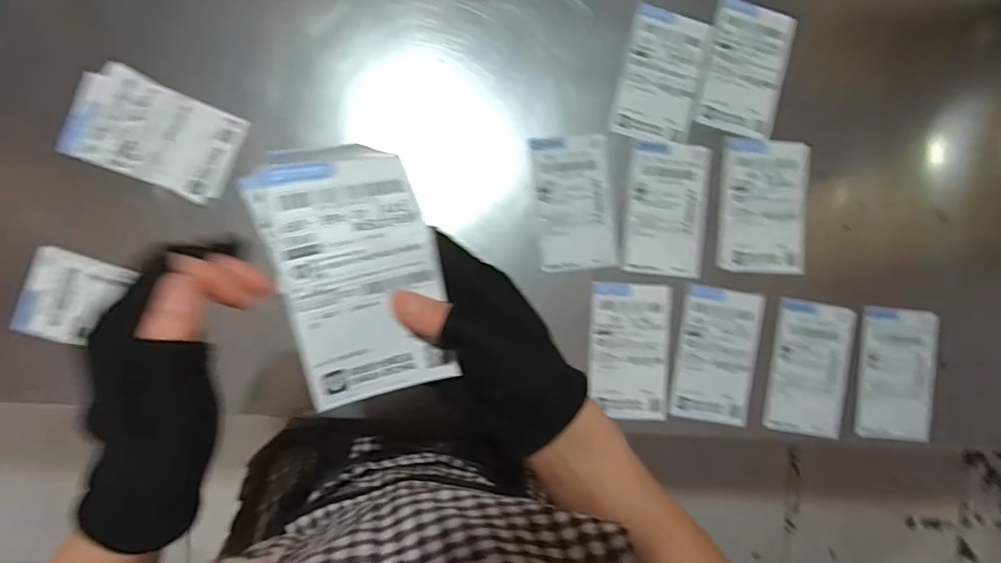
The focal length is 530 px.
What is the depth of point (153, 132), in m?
0.475
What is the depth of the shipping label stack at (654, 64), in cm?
52.5
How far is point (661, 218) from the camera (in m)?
0.527
